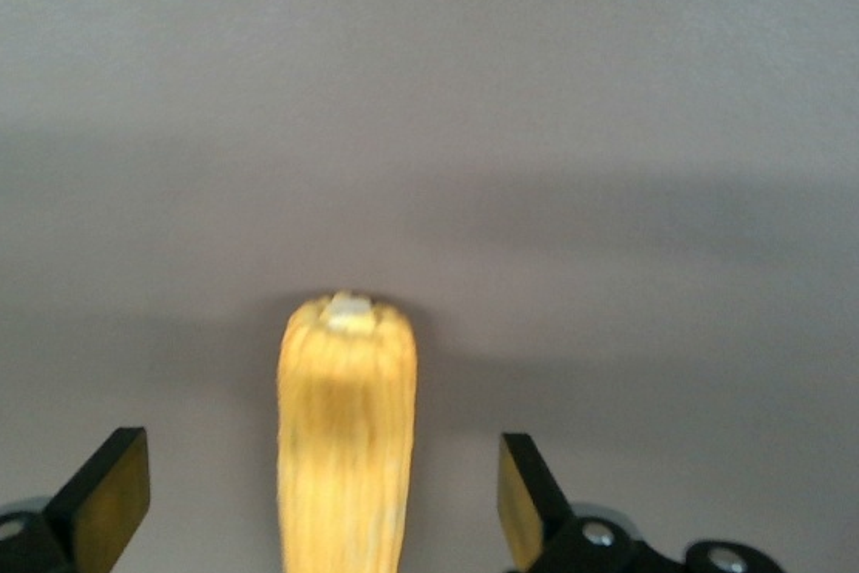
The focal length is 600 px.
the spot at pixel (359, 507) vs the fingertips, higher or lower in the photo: Lower.
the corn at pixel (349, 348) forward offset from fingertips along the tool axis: 41 millimeters.
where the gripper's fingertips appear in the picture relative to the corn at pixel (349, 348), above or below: Below.
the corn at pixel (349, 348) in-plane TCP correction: 5 millimeters right and 14 millimeters up.
